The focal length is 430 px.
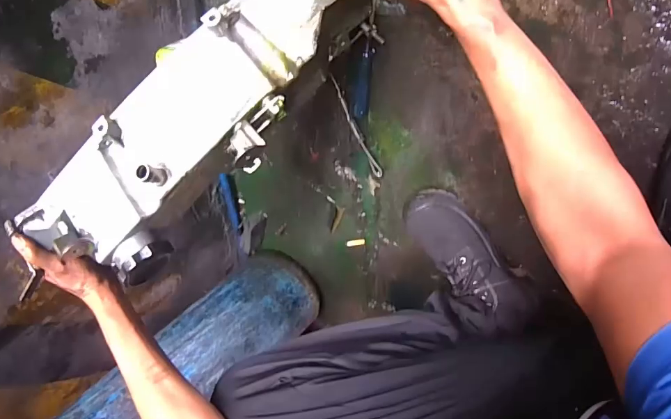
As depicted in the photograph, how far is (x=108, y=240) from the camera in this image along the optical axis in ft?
1.271

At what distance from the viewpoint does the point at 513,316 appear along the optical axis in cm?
57.7

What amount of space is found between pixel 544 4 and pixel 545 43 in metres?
0.049

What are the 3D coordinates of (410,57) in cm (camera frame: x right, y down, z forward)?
(10.2, -20.5, 55.4)

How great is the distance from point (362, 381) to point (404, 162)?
34.4 cm

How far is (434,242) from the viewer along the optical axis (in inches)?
24.80

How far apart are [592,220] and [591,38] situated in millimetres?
269

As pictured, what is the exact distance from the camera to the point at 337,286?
0.952 m

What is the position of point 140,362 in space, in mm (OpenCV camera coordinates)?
(-217, 178, 427)

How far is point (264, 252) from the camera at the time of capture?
103.0 centimetres

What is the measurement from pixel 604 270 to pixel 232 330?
0.712 metres

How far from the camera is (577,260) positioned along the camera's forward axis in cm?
27.9

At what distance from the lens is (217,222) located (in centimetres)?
97.6

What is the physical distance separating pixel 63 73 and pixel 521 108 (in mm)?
647

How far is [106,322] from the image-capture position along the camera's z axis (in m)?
0.441

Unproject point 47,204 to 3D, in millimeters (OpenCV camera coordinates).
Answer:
(-313, 7, 394)

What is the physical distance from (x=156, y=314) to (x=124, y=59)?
578mm

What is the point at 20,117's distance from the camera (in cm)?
51.3
